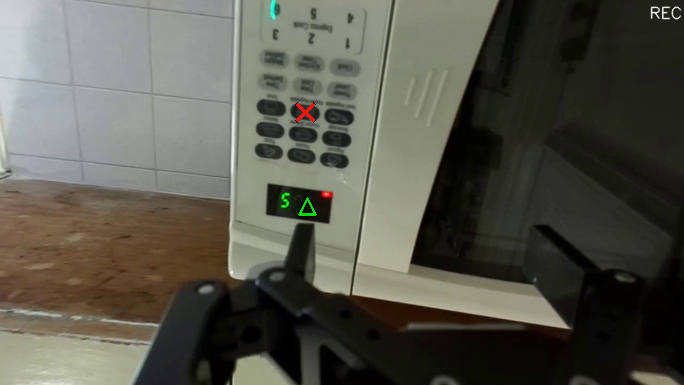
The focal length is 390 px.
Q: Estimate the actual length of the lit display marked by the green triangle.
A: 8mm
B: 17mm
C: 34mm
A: C
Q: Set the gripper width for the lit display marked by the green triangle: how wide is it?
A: 17mm
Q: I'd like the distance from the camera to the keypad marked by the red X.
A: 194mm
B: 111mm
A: A
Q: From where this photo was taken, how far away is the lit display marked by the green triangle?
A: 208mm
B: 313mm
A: A
